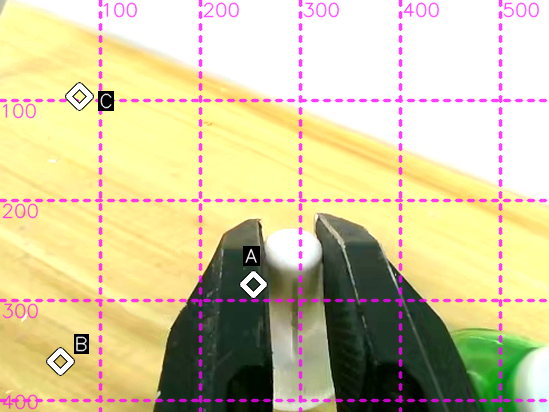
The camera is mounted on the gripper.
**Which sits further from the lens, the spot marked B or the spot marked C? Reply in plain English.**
The spot marked C is further.

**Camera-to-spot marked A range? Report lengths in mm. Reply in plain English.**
Estimated at 72 mm.

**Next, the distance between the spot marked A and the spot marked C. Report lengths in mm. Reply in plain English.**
Around 152 mm, point to point.

